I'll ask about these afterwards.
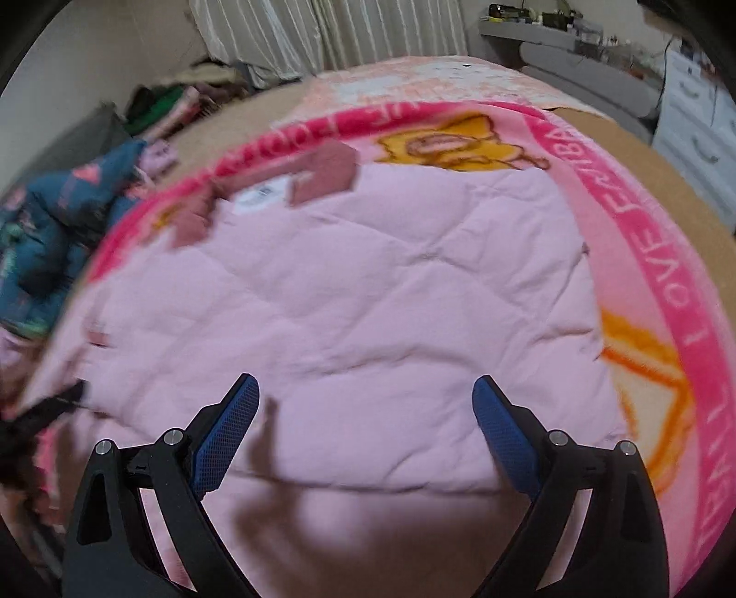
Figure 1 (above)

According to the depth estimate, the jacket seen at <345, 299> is 13.9 cm from the camera.
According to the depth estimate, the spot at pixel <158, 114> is 114.1 cm from the camera.
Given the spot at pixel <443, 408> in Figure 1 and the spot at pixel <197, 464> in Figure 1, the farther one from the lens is the spot at pixel <443, 408> in Figure 1.
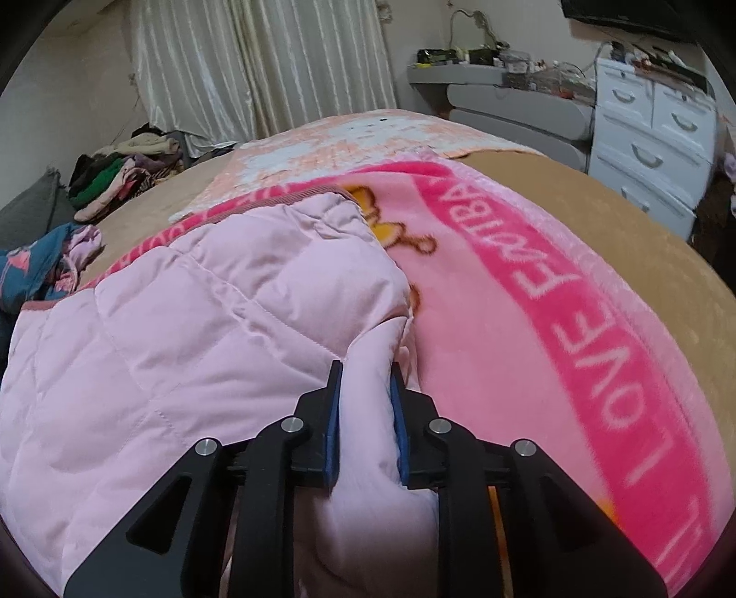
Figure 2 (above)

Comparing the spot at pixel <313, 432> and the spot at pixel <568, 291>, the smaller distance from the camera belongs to the spot at pixel <313, 432>.
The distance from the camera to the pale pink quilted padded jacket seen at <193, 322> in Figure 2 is 14.0 cm.
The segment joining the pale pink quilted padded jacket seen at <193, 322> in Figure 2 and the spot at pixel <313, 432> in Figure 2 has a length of 10.8 cm.
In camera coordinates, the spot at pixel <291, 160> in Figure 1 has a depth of 32.1 cm.
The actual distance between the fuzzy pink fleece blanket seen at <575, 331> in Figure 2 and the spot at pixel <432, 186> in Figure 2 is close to 21.0 cm.
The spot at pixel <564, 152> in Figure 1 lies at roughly 25.2 cm from the camera.
